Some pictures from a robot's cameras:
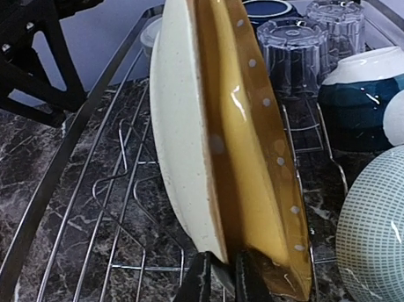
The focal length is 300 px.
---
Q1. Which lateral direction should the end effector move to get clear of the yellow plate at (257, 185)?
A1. Left

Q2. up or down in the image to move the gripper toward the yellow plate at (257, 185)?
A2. Up

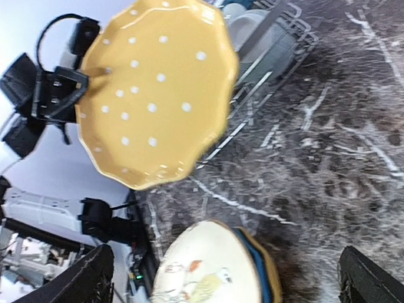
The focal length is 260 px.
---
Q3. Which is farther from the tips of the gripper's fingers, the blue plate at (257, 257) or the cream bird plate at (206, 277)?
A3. The cream bird plate

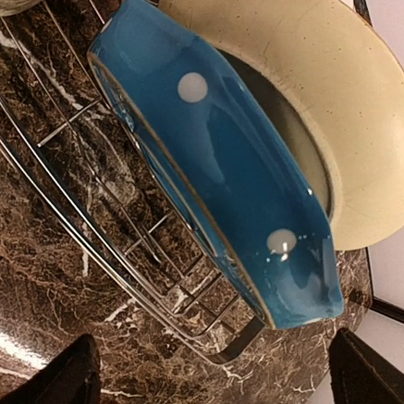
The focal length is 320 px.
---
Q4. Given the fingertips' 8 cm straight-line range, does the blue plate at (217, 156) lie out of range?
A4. No

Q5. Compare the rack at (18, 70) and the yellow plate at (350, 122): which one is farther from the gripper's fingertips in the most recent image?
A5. The rack

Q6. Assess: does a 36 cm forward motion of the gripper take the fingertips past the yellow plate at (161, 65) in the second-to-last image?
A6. Yes

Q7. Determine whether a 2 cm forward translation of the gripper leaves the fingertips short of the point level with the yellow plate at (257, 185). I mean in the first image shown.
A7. No

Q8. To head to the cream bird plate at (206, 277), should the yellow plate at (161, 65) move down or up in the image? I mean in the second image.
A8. Down

